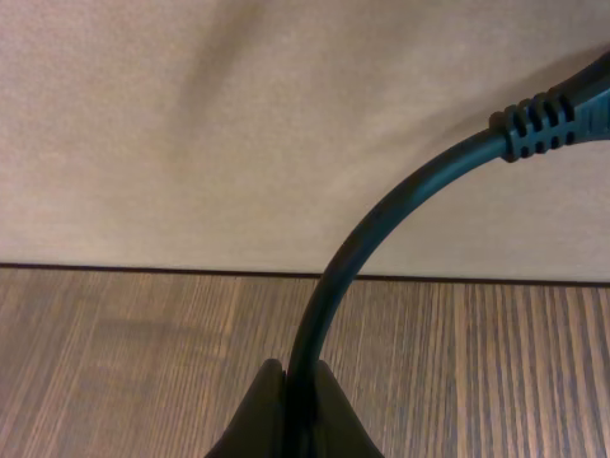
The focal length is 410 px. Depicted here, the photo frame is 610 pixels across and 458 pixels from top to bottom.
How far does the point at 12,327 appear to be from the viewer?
11.47 inches

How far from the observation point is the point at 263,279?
0.795 ft

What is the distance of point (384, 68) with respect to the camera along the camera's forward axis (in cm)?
10.8

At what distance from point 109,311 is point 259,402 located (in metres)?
0.233

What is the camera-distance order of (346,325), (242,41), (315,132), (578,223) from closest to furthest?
(242,41) → (315,132) → (578,223) → (346,325)

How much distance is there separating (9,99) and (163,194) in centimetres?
6.5

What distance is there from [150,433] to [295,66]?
0.208m

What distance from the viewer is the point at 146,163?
163 mm

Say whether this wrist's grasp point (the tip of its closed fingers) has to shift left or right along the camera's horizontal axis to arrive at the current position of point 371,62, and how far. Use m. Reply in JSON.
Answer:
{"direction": "right", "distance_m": 0.019}

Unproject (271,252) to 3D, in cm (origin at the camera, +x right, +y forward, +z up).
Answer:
(-1.8, 21.5, -1.2)

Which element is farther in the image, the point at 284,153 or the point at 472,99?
the point at 284,153

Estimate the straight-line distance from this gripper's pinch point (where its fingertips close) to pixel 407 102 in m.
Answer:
0.080

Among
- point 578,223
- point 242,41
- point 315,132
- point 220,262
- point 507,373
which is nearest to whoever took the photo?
point 242,41

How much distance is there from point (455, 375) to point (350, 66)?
5.74 inches

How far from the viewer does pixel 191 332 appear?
0.793 feet

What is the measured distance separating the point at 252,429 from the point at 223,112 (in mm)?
99

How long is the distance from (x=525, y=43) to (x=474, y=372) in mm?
141

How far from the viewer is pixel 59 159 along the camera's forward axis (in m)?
0.172

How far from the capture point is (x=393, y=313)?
0.686ft

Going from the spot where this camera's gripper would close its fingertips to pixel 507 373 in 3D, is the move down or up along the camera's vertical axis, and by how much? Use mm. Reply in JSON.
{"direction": "down", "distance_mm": 29}

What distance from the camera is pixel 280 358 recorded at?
0.218m

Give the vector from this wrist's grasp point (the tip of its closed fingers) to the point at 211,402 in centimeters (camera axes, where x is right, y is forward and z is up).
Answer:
(-4.8, 12.4, -5.8)

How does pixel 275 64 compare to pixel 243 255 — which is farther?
pixel 243 255

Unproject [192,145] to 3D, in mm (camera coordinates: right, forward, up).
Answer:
(-41, 149, 30)

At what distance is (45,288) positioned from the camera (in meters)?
0.298

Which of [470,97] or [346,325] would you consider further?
[346,325]

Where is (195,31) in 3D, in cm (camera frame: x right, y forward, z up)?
(-2.9, 10.8, 5.2)
